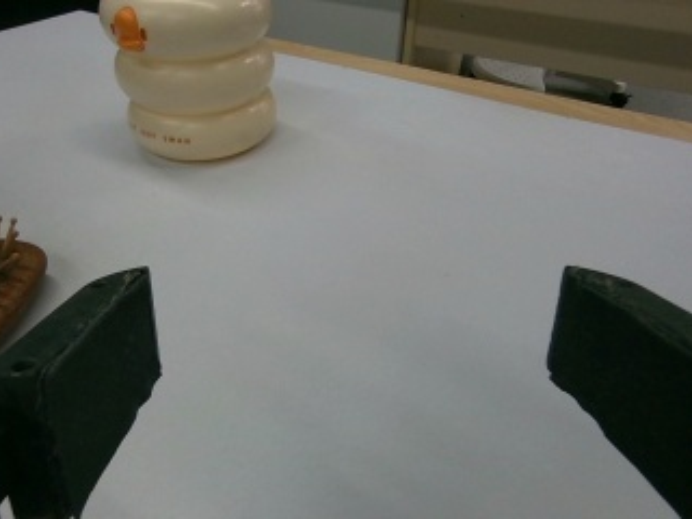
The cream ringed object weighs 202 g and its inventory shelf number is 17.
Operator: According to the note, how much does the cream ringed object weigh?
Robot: 202 g
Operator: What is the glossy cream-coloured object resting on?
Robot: The white tabletop
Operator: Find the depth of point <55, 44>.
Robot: 489mm
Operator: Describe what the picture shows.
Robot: Two dark gripper fingers reach over a mostly empty white surface, with a glossy cream object at the back and part of a brown item at the left edge.
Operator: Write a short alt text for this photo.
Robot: A cream ringed object with an orange beak-like bump stands on a white table, seen between two dark gripper fingers.
